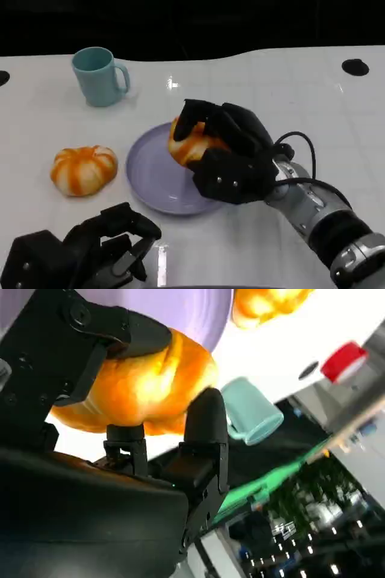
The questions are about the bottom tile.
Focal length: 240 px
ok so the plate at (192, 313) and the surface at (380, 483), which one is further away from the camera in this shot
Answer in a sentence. I think the surface at (380, 483).
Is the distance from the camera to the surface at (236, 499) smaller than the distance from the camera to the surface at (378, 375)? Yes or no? yes
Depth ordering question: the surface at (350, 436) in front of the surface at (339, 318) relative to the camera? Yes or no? no
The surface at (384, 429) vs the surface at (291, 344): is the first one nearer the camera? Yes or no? no
